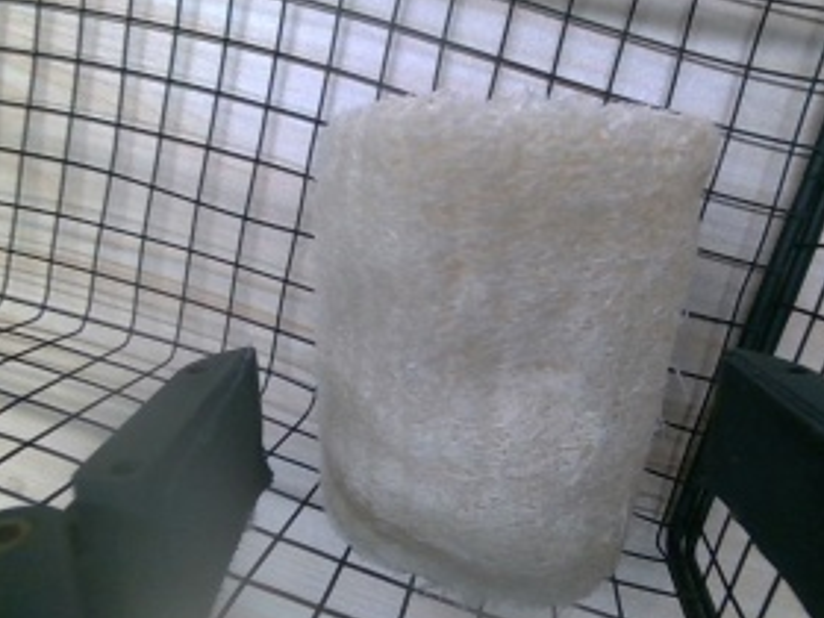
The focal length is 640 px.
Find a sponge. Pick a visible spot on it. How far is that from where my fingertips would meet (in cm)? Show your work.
Where the fingertips would meet: at (479, 384), depth ≈ 11.2 cm
Sponge: at (504, 207), depth ≈ 8.3 cm
Forward = object depth - fingertip depth = 8.3 - 11.2 = -2.9 cm
Right of the fingertips ≈ 0.1 cm
Down from the fingertips ≈ -2.5 cm
Distance = √(forward² + right² + down²) = √((-2.9)² + 0.1² + (-2.5)²) = 3.8 cm
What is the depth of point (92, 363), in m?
0.176
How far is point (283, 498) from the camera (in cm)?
17.3
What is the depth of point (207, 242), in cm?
16.3
